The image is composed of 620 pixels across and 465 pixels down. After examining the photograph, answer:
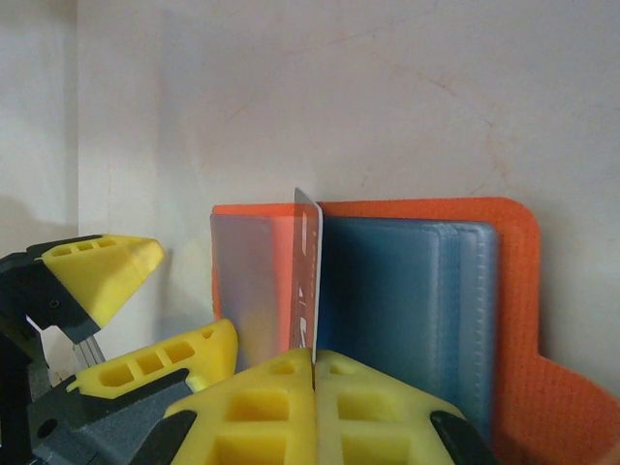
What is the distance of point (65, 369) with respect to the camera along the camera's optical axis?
614 millimetres

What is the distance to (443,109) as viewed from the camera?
0.308ft

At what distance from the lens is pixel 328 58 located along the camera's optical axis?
0.126 metres

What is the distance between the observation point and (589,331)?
71 millimetres

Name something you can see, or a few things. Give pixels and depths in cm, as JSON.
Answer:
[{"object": "open card holder", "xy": [417, 291], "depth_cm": 8.9}]

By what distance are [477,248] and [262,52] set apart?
12.3cm

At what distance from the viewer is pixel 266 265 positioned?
149 mm

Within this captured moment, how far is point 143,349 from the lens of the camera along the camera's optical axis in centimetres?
14.9

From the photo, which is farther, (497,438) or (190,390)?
(190,390)

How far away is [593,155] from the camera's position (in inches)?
2.76

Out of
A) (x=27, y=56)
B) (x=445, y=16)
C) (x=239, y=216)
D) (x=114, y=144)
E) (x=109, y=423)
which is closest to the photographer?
(x=445, y=16)

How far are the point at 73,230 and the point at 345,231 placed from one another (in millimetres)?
617

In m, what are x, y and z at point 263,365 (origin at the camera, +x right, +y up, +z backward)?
(-0.010, -0.029, -0.082)

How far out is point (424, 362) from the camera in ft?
0.287

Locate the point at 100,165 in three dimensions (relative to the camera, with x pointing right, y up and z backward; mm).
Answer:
(-232, 75, -422)

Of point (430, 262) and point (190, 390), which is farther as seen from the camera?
point (190, 390)

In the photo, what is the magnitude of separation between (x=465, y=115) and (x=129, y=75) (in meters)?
0.314

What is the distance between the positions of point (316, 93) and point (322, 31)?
0.020 meters
